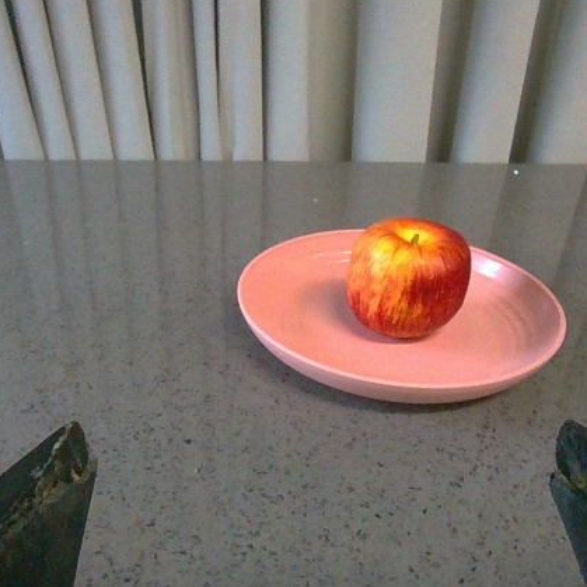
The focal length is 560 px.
Along the viewing direction, how far away is the apple? 30.2 cm
For a two-finger grasp, how wide is the apple? 6.8 cm
How much distance separates the camera from the plate? 35.3 cm
